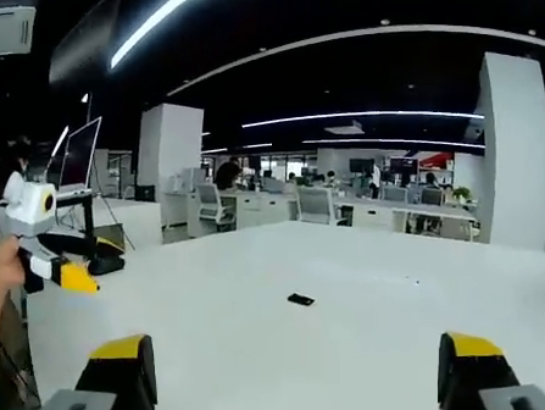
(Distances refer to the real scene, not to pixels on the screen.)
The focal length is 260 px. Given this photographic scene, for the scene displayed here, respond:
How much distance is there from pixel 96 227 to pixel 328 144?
4.487m

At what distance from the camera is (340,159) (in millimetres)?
5126

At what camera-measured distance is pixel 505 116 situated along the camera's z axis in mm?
1865

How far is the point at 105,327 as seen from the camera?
28.5cm

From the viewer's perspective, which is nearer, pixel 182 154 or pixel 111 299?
pixel 111 299

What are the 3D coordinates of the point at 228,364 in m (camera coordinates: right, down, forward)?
(-0.053, 0.174, 0.245)

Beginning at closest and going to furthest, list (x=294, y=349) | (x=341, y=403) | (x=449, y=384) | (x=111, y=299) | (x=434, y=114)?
(x=449, y=384) → (x=341, y=403) → (x=294, y=349) → (x=111, y=299) → (x=434, y=114)

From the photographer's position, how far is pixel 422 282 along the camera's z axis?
0.460 meters

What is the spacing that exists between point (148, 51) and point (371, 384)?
4295 mm

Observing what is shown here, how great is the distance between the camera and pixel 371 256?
66.7 cm

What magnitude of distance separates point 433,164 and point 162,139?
5491 mm

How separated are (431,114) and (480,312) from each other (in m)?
5.135

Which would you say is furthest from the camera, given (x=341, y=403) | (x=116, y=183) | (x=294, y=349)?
(x=116, y=183)

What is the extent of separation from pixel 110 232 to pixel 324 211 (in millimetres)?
2195

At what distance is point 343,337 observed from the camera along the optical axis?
29.5cm

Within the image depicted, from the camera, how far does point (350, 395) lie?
0.614ft

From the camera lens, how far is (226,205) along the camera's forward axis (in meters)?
3.854

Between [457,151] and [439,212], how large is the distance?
2769 millimetres

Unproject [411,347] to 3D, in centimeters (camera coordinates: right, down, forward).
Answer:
(17.2, 17.7, 25.3)

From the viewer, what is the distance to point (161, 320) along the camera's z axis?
330 millimetres

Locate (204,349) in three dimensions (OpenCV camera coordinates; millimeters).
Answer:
(-87, 171, 268)

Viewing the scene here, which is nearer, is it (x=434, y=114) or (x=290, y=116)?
(x=434, y=114)
